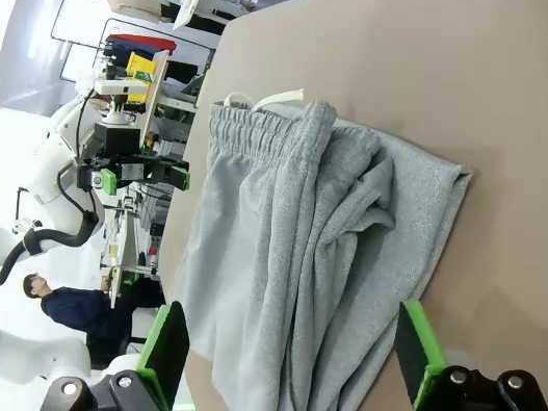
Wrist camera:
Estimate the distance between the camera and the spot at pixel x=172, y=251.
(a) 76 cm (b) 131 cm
a
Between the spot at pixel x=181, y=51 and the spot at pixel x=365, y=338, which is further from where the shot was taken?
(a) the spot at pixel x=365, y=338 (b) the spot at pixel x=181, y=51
b
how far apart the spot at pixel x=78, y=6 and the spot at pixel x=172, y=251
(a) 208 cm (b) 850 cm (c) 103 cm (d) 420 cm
d
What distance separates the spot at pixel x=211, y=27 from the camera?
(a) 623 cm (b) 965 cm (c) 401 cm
c
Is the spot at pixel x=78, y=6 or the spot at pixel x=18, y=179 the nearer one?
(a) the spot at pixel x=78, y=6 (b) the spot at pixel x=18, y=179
b
